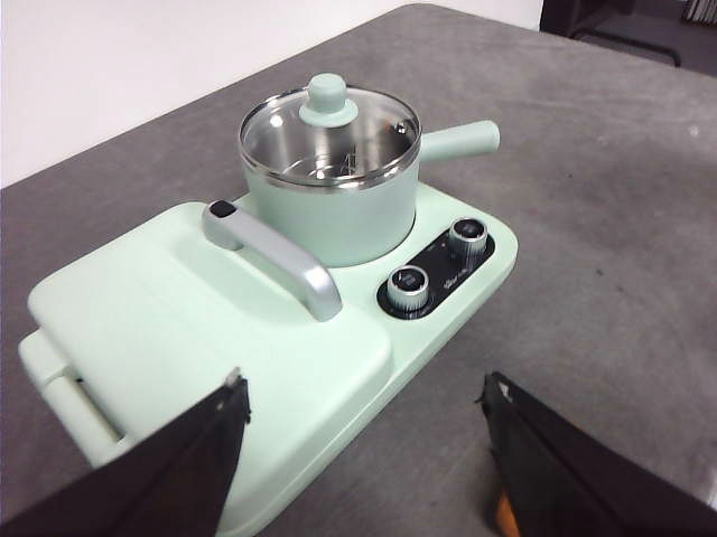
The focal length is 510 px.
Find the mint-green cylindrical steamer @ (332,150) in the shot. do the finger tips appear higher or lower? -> Lower.
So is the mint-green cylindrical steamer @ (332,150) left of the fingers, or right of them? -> Left.
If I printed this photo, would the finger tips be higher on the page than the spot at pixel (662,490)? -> Yes.
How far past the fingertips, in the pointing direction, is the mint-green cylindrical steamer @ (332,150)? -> About 0.34 meters.
